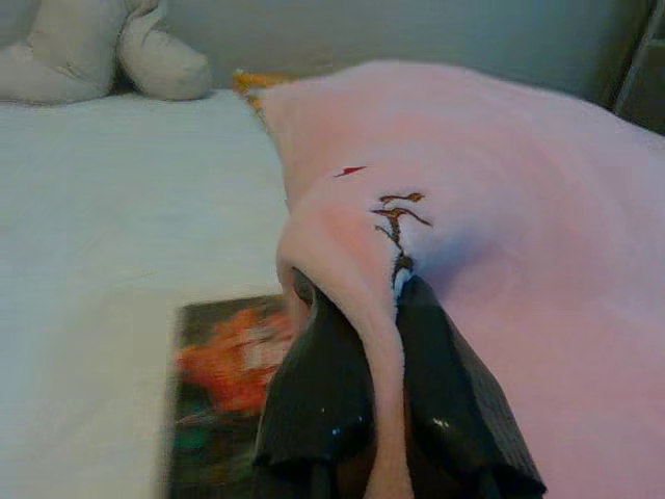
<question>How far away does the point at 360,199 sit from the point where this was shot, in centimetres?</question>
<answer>9.3 centimetres</answer>
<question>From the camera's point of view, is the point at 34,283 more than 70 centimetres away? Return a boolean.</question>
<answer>false</answer>
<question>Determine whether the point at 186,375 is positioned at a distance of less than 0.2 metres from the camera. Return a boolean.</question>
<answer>false</answer>
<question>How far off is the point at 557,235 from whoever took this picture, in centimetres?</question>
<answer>14.4 centimetres</answer>
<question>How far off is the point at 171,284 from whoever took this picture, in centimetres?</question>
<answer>41.2 centimetres</answer>
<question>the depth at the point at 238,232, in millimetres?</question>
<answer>505 millimetres</answer>
